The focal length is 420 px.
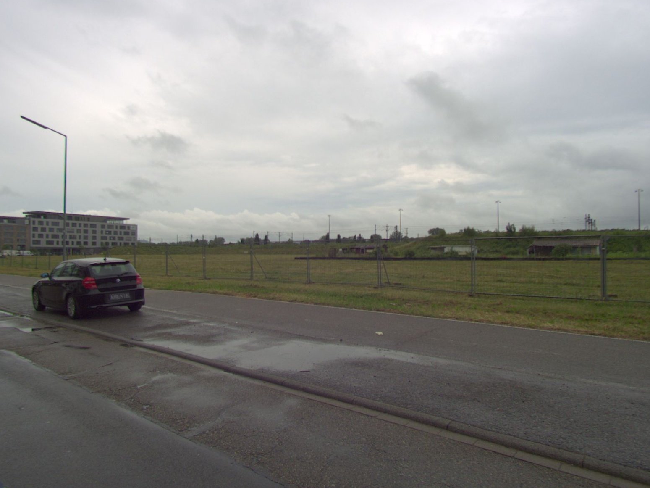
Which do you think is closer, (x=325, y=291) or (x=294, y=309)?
(x=294, y=309)

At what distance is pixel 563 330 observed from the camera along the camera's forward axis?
27.2ft

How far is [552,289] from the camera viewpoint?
621 inches

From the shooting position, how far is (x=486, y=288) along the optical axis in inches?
662

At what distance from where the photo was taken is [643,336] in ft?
25.3

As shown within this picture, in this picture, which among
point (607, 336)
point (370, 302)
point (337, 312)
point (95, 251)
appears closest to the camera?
point (607, 336)

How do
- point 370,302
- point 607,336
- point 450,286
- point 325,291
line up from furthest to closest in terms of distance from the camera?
point 450,286 → point 325,291 → point 370,302 → point 607,336

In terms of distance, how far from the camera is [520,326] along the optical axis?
8.58 meters

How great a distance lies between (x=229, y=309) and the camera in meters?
11.2

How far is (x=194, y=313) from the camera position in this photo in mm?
10637

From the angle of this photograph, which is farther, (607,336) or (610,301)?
(610,301)

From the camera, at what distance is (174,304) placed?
12449 millimetres

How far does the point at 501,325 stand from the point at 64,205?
967 inches

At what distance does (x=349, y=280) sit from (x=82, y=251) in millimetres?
21705

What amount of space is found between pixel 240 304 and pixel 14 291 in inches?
486

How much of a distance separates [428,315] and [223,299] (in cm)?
651

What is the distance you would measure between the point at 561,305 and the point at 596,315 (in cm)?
172

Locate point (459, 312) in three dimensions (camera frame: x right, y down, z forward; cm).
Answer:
(320, 161, 1032)

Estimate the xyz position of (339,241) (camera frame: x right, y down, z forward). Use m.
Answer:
(0.58, -0.08, 17.54)

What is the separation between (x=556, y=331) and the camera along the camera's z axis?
803 cm

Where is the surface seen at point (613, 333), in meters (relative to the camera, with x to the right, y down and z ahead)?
(5.20, 1.57, 7.97)

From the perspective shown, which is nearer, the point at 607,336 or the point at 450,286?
the point at 607,336

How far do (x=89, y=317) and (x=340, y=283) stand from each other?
37.7ft
